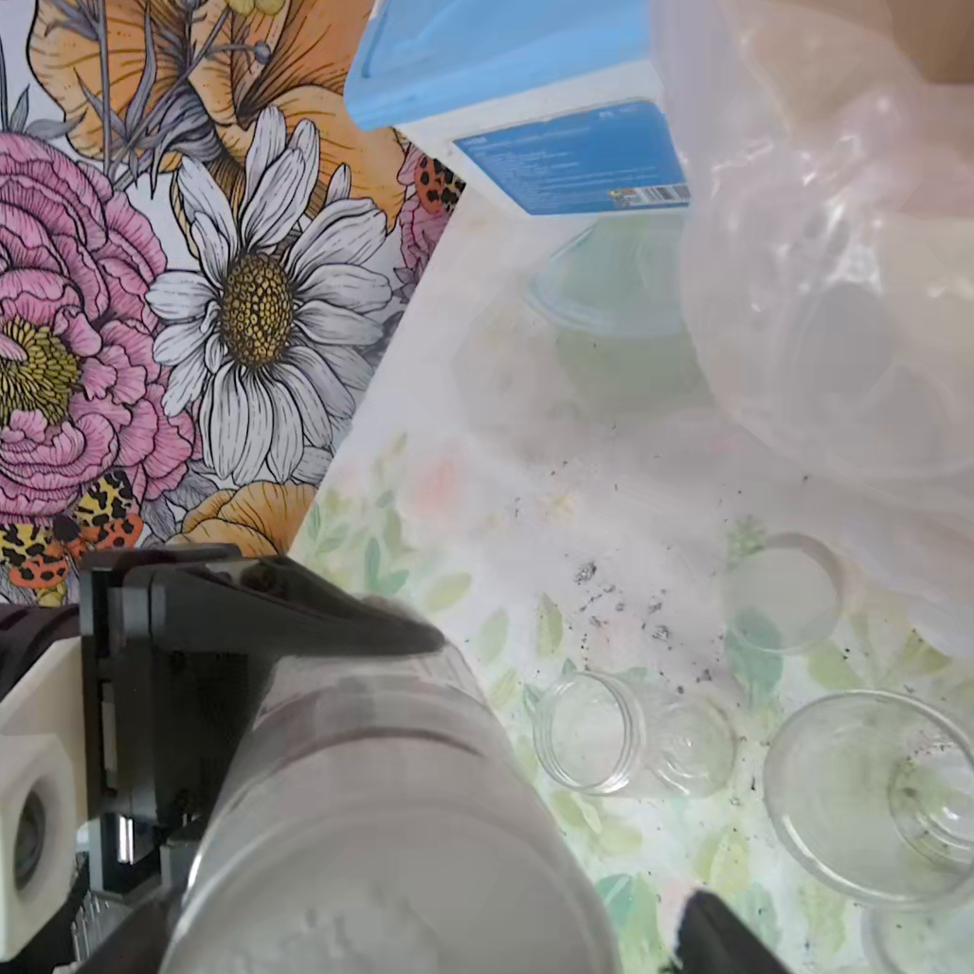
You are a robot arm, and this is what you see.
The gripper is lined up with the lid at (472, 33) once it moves 2.6 centimetres to the right and 18.1 centimetres up.
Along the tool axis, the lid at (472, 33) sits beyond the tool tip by 40.5 centimetres.
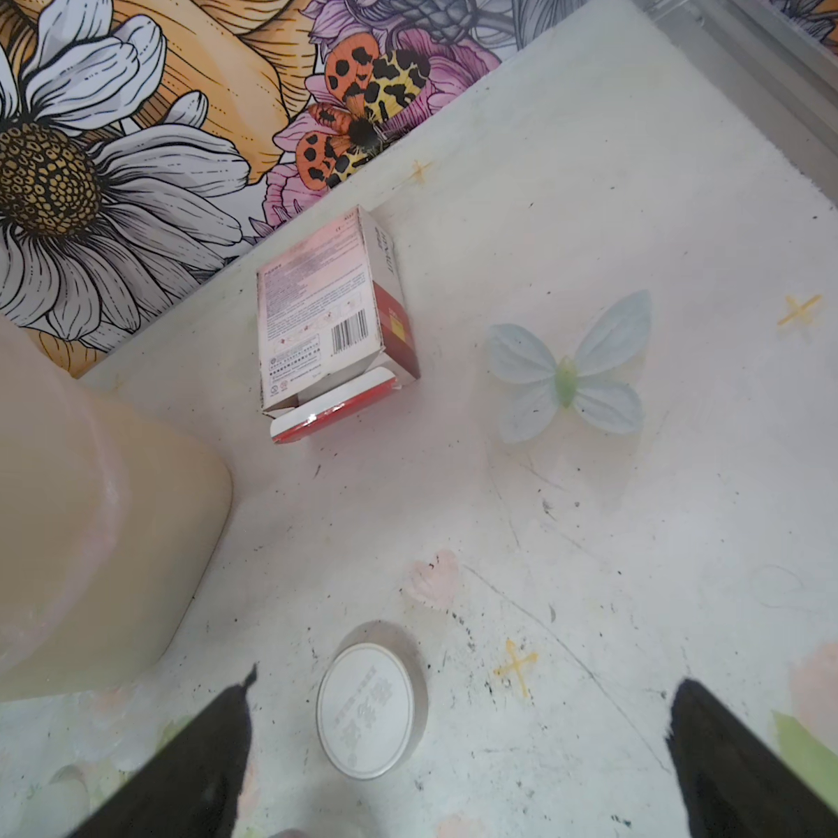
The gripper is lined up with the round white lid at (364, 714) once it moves 5.3 centimetres to the left and 15.9 centimetres down.
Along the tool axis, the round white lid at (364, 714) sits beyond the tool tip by 10.8 centimetres.
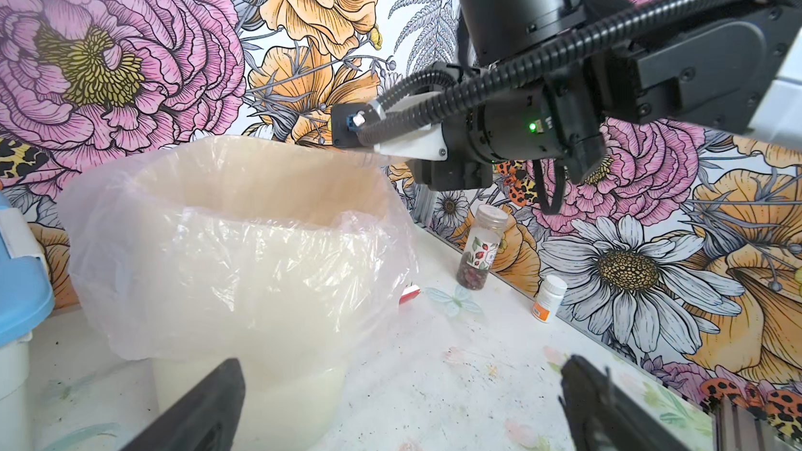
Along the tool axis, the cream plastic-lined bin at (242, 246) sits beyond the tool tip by 11.9 centimetres.
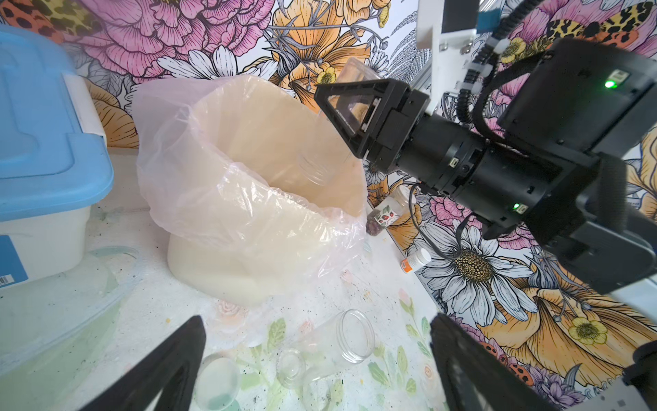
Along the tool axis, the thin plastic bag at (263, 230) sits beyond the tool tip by 11.5 centimetres.
